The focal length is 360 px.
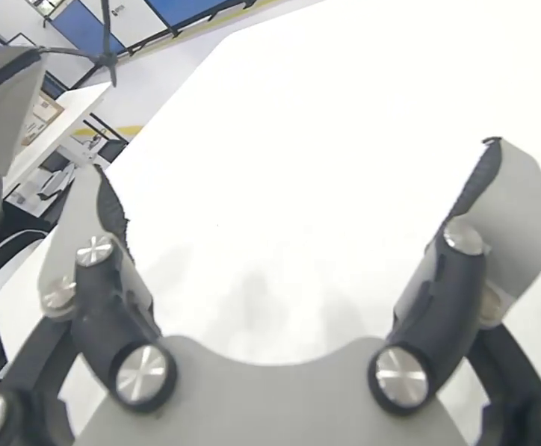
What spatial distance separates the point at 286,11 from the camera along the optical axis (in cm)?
207.0

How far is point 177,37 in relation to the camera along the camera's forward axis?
3181 mm

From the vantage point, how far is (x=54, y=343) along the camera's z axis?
0.280 ft

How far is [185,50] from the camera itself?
2854 mm

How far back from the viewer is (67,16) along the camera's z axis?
3.50 m

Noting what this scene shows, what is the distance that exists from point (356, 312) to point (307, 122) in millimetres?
183

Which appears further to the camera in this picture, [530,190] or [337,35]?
[337,35]

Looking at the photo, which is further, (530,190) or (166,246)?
(166,246)

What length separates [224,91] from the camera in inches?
17.86

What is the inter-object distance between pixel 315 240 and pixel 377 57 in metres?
0.20

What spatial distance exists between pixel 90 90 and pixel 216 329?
64.30 inches

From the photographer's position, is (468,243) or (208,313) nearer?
(468,243)

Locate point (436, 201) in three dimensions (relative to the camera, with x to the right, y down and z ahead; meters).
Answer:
(0.101, -0.014, 0.201)

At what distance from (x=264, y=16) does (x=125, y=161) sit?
2250 mm

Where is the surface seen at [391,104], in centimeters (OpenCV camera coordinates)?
(10.1, -9.7, 26.0)

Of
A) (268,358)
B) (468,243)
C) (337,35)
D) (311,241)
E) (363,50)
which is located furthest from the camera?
(337,35)

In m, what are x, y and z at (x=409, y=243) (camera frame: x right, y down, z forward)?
(0.082, 0.010, 0.200)

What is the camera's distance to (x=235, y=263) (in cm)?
27.2

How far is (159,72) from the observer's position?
2.95 m

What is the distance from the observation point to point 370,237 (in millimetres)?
217

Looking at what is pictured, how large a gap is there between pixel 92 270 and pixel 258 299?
168mm

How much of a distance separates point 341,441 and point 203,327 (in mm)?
209

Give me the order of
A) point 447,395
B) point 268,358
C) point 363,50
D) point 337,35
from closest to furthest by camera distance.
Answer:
point 447,395 < point 268,358 < point 363,50 < point 337,35
